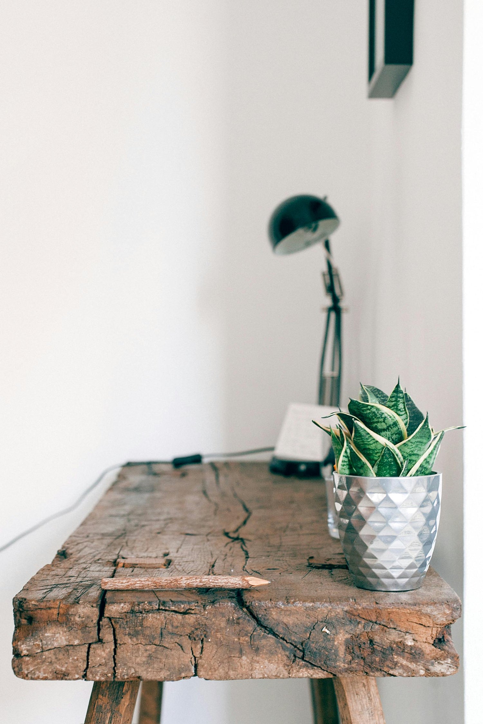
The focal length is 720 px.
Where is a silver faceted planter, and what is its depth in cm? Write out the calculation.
Position in the image: (387, 528)
Opposite edges: (386, 478), (390, 590)
Size in the image = √((390 - 386)² + (590 - 478)²) = 112 px
Real size ≈ 11.3 cm
Depth = focal length × real size / size in the image = 720 × 11.3 / 112 = 72.6 cm
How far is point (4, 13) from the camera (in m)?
1.46
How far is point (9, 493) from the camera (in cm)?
145.1
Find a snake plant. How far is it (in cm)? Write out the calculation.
Position in the image: (384, 436)
Opposite edges: (313, 421), (440, 442)
Size in the image = √((440 - 313)² + (442 - 421)²) = 129 px
Real size ≈ 13.4 cm
Depth = focal length × real size / size in the image = 720 × 13.4 / 129 = 74.8 cm
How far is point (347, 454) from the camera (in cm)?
75.3
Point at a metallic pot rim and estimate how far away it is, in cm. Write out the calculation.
Position in the image: (387, 478)
Opposite edges: (334, 476), (441, 476)
Size in the image = 441 - 334 = 107 px
Real size ≈ 11.0 cm
Depth = focal length × real size / size in the image = 720 × 11.0 / 107 = 74.0 cm
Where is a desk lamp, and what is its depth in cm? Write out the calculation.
Position in the image: (302, 235)
Opposite edges: (299, 196), (339, 403)
Size in the image = √((339 - 299)² + (403 - 196)²) = 211 px
Real size ≈ 37.9 cm
Depth = focal length × real size / size in the image = 720 × 37.9 / 211 = 129.3 cm
